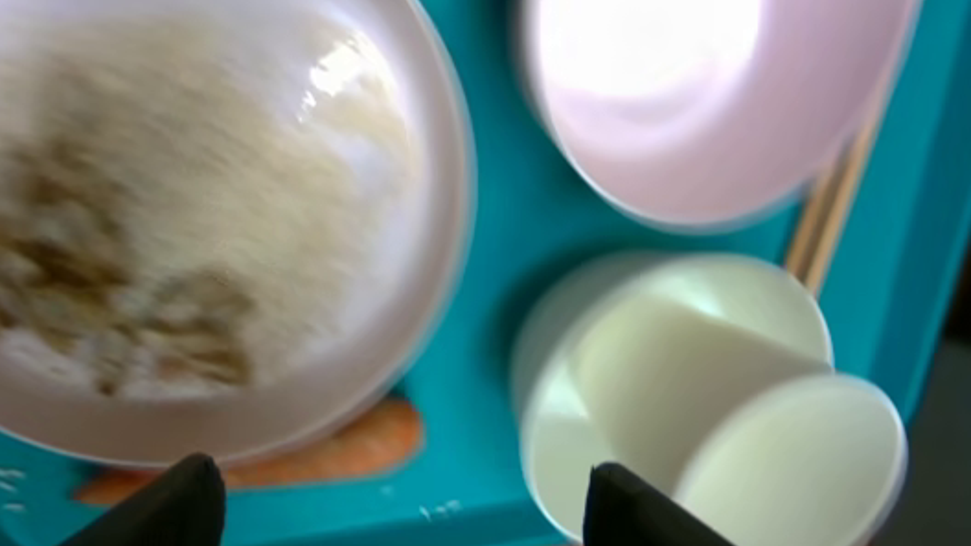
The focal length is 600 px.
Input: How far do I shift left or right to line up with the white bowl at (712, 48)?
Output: That's 4.3 inches right.
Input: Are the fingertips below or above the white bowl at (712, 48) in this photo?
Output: In the photo, the fingertips are below the white bowl at (712, 48).
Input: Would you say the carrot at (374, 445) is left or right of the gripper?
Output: I'm going with left.
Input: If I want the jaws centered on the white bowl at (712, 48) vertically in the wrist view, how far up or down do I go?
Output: 2.0 inches up.
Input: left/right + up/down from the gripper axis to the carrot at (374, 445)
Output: It's 0.4 inches left and 3.1 inches down in the gripper's frame.
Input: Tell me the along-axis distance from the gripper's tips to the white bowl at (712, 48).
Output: Looks like 6.1 inches.
